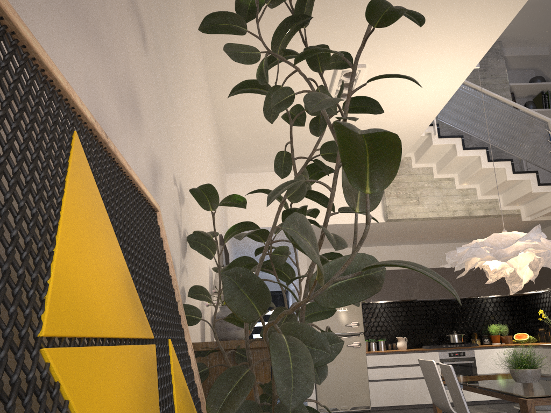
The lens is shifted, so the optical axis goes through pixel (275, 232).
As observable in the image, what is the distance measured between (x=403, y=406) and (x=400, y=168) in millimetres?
3746

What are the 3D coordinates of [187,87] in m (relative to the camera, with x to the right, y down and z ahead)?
(-0.54, -0.88, 2.91)

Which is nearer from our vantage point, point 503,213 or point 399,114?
point 399,114

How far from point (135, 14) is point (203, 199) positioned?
1.04 m

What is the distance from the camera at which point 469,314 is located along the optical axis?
8447 mm

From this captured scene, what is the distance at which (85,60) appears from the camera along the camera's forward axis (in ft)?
3.59

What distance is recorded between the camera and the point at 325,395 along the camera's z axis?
739cm

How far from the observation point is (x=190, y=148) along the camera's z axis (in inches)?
115

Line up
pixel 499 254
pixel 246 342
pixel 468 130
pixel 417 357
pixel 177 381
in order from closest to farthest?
pixel 177 381, pixel 246 342, pixel 499 254, pixel 468 130, pixel 417 357

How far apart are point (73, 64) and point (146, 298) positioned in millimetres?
526

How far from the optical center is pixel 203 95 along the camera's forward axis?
3.88 metres

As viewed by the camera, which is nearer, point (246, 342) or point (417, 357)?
point (246, 342)

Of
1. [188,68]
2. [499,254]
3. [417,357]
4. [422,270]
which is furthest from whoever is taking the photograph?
[417,357]

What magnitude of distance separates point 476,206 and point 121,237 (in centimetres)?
660

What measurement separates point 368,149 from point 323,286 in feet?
1.07

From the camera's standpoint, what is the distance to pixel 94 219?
2.49ft

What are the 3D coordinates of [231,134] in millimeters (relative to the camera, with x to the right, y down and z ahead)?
(-522, -1159, 5600)

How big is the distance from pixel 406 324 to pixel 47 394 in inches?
320

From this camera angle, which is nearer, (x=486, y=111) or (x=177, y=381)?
(x=177, y=381)

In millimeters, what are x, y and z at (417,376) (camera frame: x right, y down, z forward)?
(2271, 2290, 7602)

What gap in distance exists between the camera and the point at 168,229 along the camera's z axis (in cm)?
205

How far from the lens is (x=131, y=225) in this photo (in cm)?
108

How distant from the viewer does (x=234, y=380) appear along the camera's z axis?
126cm
